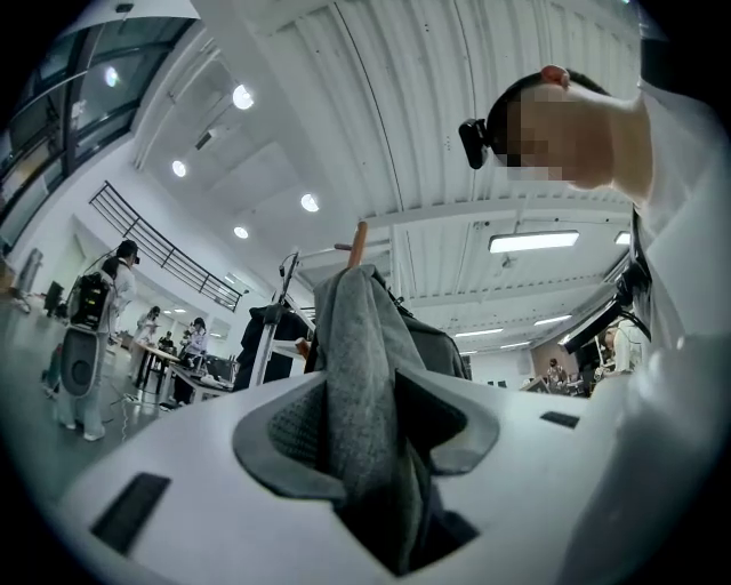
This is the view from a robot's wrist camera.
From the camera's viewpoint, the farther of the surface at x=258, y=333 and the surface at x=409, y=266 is the surface at x=409, y=266.
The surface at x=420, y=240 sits 174 centimeters from the camera.
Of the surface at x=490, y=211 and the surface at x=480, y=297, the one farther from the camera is the surface at x=480, y=297.
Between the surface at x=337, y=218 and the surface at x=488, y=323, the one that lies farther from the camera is the surface at x=488, y=323.
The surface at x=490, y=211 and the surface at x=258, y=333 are 207 centimeters apart.
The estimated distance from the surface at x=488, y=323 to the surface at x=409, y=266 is 232 centimeters.
